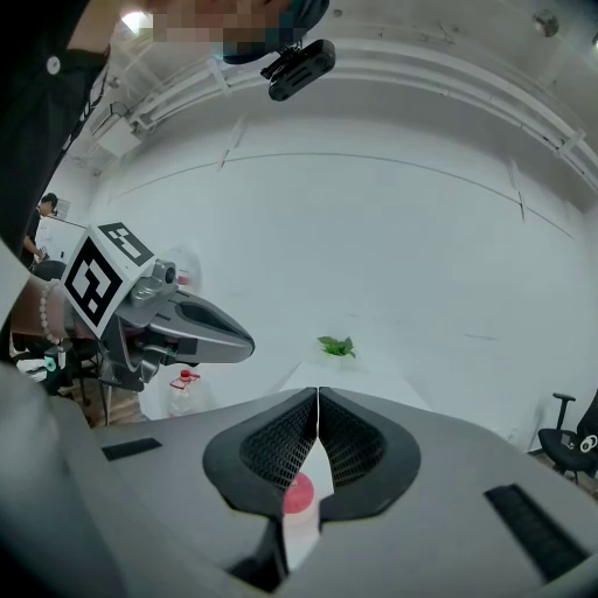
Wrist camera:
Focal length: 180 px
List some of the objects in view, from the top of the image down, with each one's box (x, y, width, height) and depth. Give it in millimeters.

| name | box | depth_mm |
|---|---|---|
| green potted plant | [318, 336, 38, 23] | 900 |
| plastic water bottle | [167, 369, 39, 48] | 856 |

